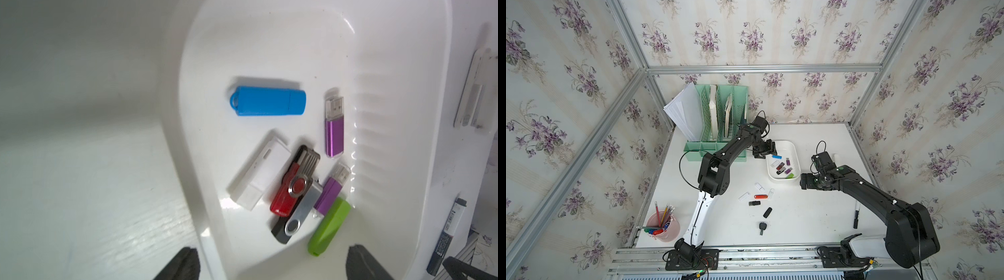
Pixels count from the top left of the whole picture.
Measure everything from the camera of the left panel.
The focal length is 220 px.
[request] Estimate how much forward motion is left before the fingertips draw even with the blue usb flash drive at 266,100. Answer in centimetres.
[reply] 7.7 centimetres in the pointing direction.
